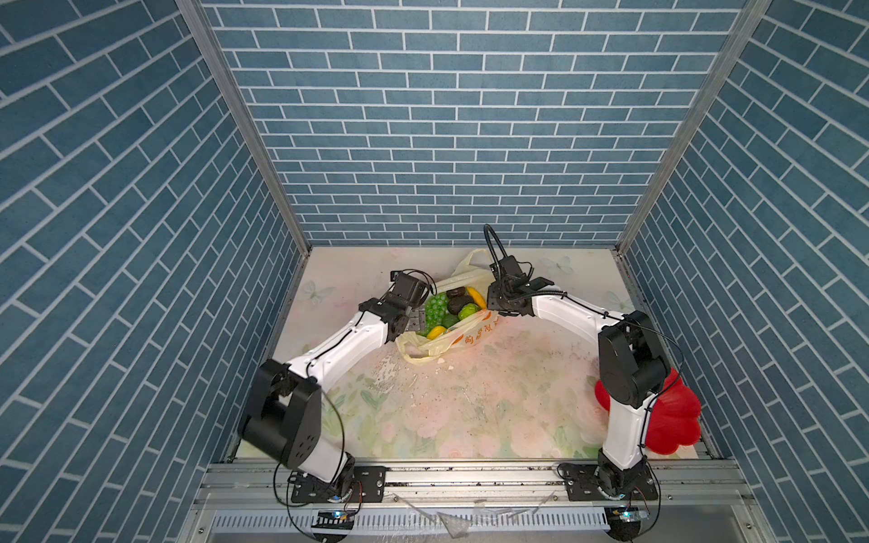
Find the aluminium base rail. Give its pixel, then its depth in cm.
(443, 499), 74.5 cm
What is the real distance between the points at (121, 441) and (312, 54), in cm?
86.7
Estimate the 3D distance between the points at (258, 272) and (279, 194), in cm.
26.7
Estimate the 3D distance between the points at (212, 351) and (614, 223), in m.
1.28
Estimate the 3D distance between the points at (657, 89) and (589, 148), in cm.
20.1
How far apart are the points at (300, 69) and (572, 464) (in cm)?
114.6
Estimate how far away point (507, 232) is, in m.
1.23
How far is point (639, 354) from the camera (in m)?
0.55
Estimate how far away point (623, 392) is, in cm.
52.5
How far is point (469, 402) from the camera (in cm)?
87.5
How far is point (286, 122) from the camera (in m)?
0.91
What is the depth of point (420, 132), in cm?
93.4
